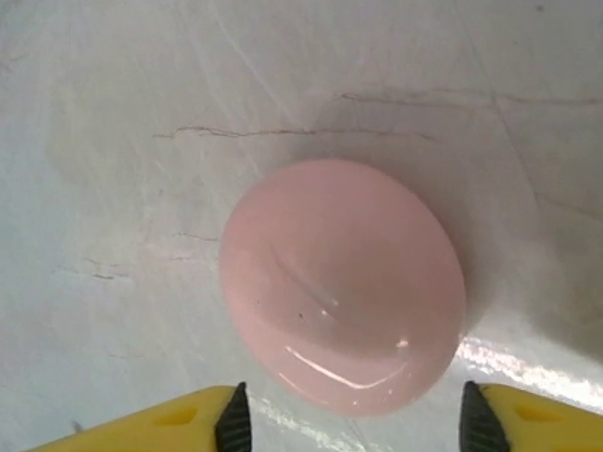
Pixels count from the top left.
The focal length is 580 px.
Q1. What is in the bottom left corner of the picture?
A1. A gripper finger

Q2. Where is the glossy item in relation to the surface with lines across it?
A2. On top of it

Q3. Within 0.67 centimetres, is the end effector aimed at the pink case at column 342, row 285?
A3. nope

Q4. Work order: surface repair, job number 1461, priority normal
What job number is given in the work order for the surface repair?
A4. The job number is 1461.

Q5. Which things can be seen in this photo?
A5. A smooth pink rounded object, a pale cracked surface and two yellow gripper fingers with dark tips are in view.

